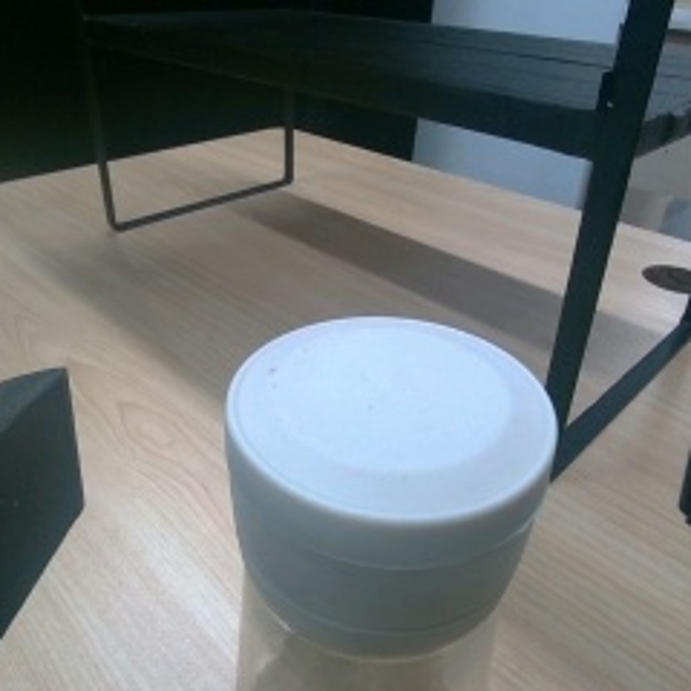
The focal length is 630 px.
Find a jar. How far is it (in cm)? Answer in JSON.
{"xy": [387, 418], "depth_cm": 11.4}
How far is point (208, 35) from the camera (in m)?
0.42
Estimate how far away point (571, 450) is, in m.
0.33
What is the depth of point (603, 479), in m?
0.32
